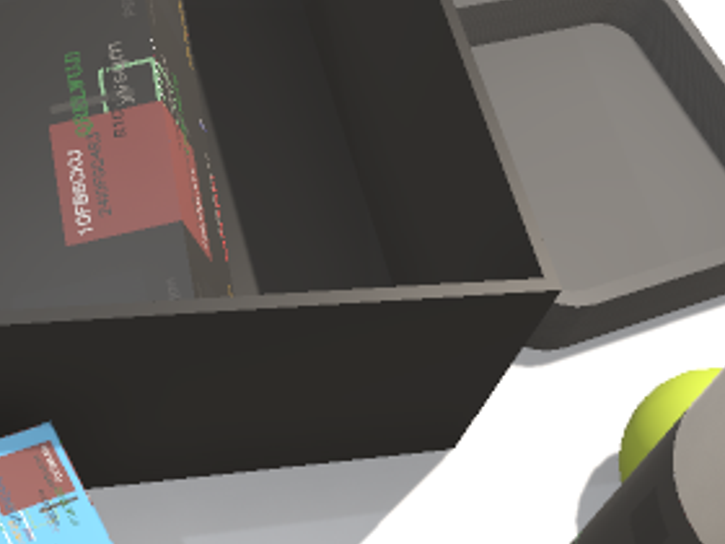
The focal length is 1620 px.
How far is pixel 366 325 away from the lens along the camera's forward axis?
0.571 m

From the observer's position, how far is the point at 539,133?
79.9cm

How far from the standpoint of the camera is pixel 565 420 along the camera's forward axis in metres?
0.705

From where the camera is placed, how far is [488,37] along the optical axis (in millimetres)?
820

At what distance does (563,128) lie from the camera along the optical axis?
80.6cm

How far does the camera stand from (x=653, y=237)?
781mm

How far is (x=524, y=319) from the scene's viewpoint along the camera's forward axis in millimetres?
599

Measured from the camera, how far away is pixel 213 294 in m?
0.592

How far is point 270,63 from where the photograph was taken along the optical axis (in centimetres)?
77.3
